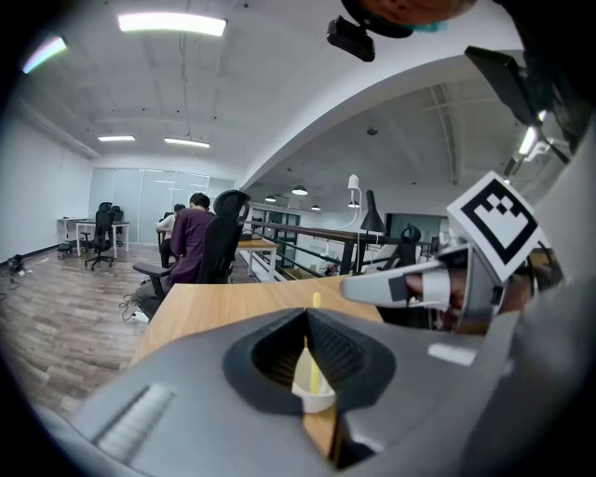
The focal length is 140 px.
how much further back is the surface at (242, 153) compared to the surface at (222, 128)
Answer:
1.1 metres
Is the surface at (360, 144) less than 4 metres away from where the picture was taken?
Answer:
yes
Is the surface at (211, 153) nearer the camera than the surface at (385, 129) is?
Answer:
no
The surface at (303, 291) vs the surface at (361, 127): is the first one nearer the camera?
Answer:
yes
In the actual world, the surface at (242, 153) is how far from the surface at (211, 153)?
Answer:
1.0 metres
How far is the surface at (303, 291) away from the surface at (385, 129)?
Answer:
3.4 metres
